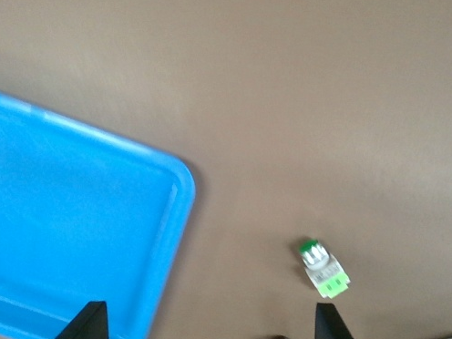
> The blue tray at pixel (48, 221) is the target. How far do I shift sideways and vertically to align?
207 mm to the left / 2 mm up
> I'd like the distance from the camera to the blue tray at pixel (48, 221).
roughly 411 mm
